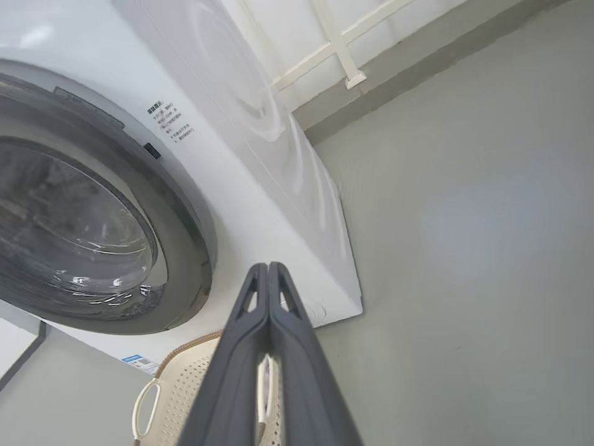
Estimate the depth separation of the point at x=522, y=39 relative to the point at x=379, y=426. -> The depth offset of the point at x=522, y=39 relative to the point at x=379, y=426 is 423 millimetres.
Which sits further from the lens, the point at x=518, y=40 or the point at x=2, y=103? -> In this photo, of the point at x=2, y=103 and the point at x=518, y=40, the more distant one is the point at x=518, y=40.
i need the depth for the point at x=460, y=306 -> The camera sees the point at x=460, y=306 at a depth of 499 millimetres.
For this image, determine the depth of the point at x=13, y=164. -> The camera is separated from the point at x=13, y=164 by 363 millimetres.
Calculate the distance from the point at x=2, y=103 to the point at x=522, y=39. -> The distance separating the point at x=2, y=103 and the point at x=522, y=39 is roughly 1132 millimetres.
Give me the depth of the point at x=546, y=287. -> Looking through the camera, the point at x=546, y=287 is about 458 millimetres away.
